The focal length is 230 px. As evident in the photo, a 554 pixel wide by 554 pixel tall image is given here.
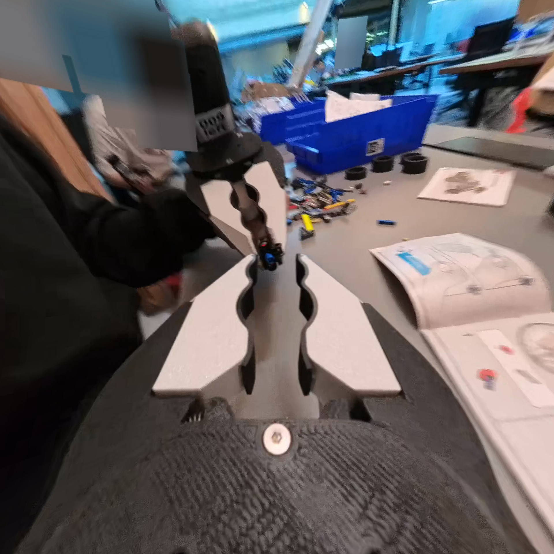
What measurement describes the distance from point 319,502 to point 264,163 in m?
0.219

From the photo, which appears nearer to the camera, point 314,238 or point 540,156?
point 314,238

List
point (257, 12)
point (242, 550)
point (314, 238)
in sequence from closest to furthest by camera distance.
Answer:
1. point (242, 550)
2. point (314, 238)
3. point (257, 12)

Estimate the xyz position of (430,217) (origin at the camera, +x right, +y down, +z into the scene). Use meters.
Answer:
(0.216, -0.084, 0.328)

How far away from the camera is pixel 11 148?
0.250 m

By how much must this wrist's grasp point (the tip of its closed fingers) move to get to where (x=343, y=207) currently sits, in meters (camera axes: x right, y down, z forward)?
(0.107, -0.097, 0.219)

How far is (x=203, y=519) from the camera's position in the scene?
39 millimetres

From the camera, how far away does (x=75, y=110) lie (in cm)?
112.1

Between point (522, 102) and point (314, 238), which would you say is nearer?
point (314, 238)

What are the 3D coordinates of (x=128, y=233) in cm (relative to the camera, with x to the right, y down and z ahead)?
(-19.6, -5.7, 30.7)

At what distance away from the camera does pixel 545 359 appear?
0.162m

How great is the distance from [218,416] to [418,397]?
2.03 inches

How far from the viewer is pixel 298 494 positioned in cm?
4.2

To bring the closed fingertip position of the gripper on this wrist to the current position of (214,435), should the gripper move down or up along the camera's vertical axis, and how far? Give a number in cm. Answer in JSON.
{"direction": "down", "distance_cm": 4.9}

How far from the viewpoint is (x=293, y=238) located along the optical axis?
34.3 cm

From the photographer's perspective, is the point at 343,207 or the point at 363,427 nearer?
the point at 363,427

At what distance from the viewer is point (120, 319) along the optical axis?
23.9 centimetres

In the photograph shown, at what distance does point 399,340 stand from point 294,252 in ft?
0.805

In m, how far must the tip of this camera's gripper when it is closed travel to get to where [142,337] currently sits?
0.207

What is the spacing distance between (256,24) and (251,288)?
6.731m

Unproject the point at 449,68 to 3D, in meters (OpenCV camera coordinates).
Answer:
(1.252, -1.518, 1.691)

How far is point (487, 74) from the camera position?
1.568 metres

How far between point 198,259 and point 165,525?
32.3 cm

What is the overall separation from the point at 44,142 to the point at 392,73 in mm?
3314

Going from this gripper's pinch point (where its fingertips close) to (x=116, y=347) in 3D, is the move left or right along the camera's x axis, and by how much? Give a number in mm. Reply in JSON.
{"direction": "left", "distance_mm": 150}

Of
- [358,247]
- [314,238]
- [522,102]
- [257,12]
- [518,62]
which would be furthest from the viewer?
[257,12]

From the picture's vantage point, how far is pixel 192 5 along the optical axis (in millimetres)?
4209
